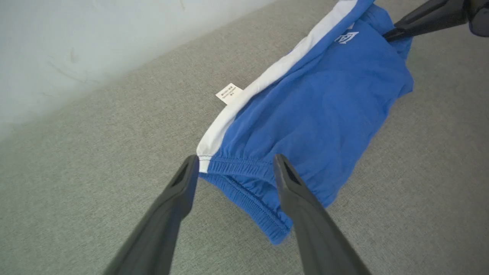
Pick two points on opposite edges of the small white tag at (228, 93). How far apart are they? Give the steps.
Actual size ≈ 2.9 cm
Opposite edges: (221, 100), (236, 86)
Apparent size = √((236 − 221)² + (100 − 86)²) = 21 px
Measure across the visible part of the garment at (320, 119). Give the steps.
Actual size ≈ 13.4 cm
Opposite edges: (266, 69), (360, 156)
Apparent size = √((360 − 266)² + (156 − 69)²) = 128 px
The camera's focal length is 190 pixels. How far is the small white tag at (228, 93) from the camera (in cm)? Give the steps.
Depth = focal length × actual size ÷ apparent size = 190 × 2.9 ÷ 21 = 26.2 cm
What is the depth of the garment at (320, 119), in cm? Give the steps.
Depth = focal length × actual size ÷ apparent size = 190 × 13.4 ÷ 128 = 19.9 cm
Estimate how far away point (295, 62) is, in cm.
21.9
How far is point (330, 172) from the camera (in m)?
0.166
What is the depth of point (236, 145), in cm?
17.5
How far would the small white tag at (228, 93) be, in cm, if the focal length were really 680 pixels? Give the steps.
Depth = focal length × actual size ÷ apparent size = 680 × 2.9 ÷ 21 = 93.9 cm
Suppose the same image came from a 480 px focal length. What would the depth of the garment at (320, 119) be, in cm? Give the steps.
Depth = focal length × actual size ÷ apparent size = 480 × 13.4 ÷ 128 = 50.2 cm
